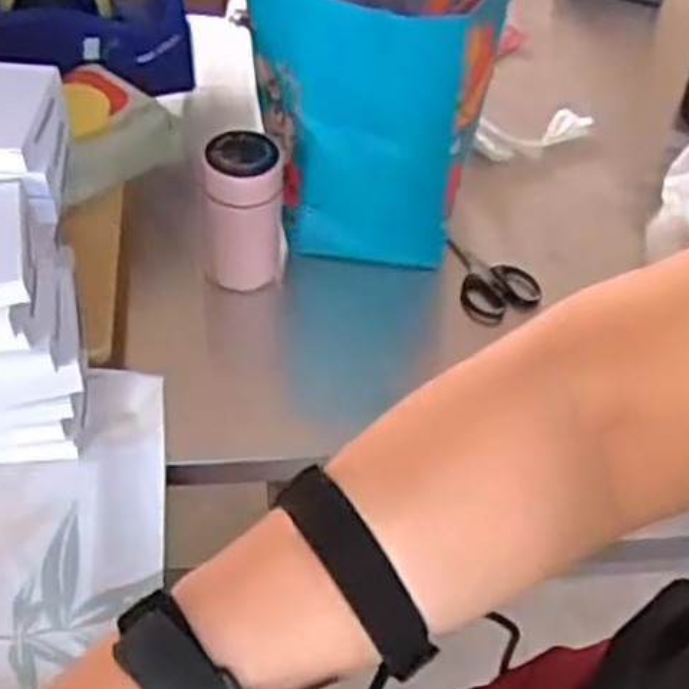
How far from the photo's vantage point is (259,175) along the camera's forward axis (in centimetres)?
78.1

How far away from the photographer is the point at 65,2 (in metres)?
0.860

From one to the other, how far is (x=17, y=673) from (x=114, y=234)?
0.387 metres

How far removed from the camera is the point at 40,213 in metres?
0.637

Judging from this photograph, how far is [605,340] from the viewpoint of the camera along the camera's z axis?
0.360 metres

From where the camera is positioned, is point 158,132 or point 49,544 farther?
point 158,132

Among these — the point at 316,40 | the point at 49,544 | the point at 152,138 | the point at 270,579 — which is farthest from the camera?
the point at 152,138

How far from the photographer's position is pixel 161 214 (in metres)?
0.864

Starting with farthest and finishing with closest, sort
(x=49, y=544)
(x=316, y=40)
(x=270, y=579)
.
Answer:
(x=316, y=40)
(x=49, y=544)
(x=270, y=579)

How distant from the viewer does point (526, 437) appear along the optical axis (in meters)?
0.356

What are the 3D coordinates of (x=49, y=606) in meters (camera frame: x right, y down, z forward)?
(-0.175, 0.155, 0.602)

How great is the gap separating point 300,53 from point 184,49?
0.211 m

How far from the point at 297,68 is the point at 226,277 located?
184 mm

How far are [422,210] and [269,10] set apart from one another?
0.210m

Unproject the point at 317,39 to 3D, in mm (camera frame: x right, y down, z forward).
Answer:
(-20, -226, 746)

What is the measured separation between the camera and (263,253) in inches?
32.77

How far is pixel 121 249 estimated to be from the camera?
2.814ft

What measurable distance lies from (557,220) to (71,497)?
0.515 m

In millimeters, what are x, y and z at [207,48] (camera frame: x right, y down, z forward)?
(-157, -339, 1149)

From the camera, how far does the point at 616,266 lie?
36.20 inches

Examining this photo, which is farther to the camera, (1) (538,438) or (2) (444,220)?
(2) (444,220)

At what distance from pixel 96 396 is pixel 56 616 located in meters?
0.173
